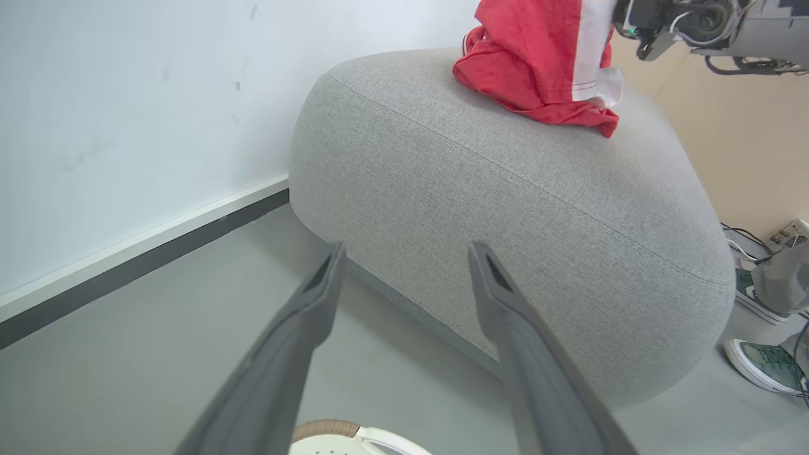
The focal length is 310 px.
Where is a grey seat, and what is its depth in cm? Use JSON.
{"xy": [506, 189], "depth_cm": 30.2}
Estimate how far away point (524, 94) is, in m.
0.320
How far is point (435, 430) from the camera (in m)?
0.407
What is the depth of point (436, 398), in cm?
43.8
